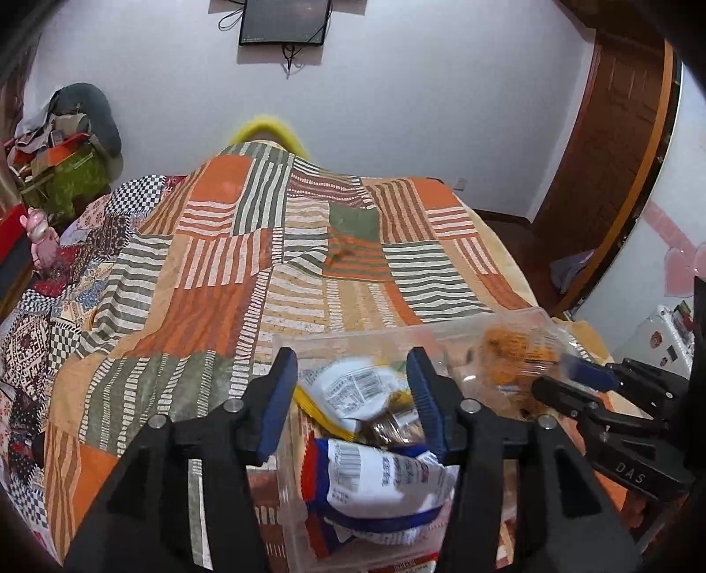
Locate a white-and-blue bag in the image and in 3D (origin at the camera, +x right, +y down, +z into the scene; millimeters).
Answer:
[379,485], at (12, 93, 101)

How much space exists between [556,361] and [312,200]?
480mm

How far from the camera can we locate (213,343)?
240mm

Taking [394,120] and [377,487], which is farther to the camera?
[394,120]

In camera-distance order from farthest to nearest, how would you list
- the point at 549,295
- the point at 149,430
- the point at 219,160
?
the point at 549,295
the point at 219,160
the point at 149,430

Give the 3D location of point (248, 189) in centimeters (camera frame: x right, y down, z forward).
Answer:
(-22.6, -20.5, 52.6)

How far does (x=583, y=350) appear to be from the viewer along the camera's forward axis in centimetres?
25.3

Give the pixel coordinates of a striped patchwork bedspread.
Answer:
(264, 264)

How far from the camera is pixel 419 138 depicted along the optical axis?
1373mm

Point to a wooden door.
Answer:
(617, 154)

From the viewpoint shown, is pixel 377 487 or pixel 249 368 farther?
pixel 249 368

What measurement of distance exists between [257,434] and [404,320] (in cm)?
30.4

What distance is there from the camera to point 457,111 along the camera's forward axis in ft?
4.156

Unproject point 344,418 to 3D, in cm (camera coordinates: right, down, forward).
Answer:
(-0.6, 7.6, 14.2)

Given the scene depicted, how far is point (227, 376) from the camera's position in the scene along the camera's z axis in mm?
225

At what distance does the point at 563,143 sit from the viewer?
55.46 inches

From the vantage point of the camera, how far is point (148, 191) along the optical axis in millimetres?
632

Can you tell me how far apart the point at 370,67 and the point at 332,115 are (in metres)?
0.335

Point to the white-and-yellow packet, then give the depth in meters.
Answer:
(348, 390), 0.150 meters

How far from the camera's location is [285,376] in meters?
0.091

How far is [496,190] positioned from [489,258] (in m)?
1.616

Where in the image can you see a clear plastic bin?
(397, 333)
